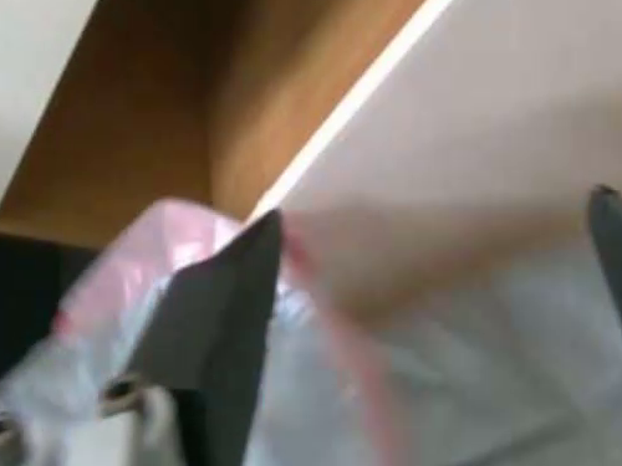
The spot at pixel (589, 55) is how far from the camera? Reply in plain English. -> The camera is separated from the spot at pixel (589, 55) by 19.1 centimetres.
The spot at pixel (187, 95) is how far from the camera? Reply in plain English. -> The camera is separated from the spot at pixel (187, 95) by 70.3 centimetres.
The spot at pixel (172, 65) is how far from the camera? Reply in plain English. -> The camera is separated from the spot at pixel (172, 65) by 70.6 centimetres.
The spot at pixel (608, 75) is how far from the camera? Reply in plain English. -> The camera is separated from the spot at pixel (608, 75) by 20.0 centimetres.
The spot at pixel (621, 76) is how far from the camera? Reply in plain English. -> The camera is separated from the spot at pixel (621, 76) by 20.0 centimetres.
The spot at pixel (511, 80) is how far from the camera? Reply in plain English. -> The camera is separated from the spot at pixel (511, 80) by 19.6 centimetres.
